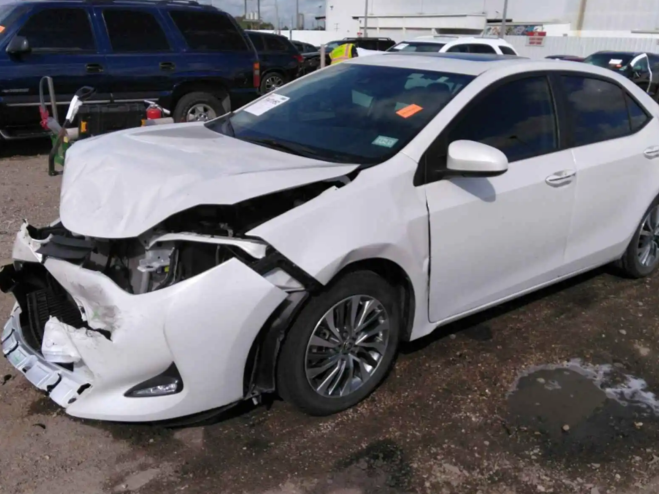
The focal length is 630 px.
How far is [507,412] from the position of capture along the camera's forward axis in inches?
130

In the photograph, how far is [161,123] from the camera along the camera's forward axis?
5940 mm

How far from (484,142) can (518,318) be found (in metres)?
1.41

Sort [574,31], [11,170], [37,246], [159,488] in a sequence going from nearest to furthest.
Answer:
[159,488], [37,246], [11,170], [574,31]

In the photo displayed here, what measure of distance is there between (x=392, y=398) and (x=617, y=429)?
115 cm

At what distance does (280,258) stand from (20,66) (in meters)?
7.04

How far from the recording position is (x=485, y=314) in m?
4.39

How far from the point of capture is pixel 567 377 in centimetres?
365

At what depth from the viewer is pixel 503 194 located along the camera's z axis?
353cm

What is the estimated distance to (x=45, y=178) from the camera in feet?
25.5

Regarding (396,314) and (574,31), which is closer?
(396,314)

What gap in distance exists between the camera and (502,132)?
12.0 ft

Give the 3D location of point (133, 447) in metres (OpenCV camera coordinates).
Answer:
(-0.91, 0.93, 2.97)

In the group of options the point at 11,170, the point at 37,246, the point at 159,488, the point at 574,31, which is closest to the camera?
the point at 159,488

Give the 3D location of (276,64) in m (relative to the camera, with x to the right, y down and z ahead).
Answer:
(-1.09, -3.79, 13.18)

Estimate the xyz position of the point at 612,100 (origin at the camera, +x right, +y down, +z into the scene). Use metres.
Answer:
(2.01, -1.04, 4.43)

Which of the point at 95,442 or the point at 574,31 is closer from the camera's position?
the point at 95,442

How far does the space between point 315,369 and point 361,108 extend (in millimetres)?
1574

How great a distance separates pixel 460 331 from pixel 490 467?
52.3 inches

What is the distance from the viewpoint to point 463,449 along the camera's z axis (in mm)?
3009

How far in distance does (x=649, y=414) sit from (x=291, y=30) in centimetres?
5869

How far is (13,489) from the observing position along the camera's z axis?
8.88 feet

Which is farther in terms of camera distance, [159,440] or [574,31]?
[574,31]
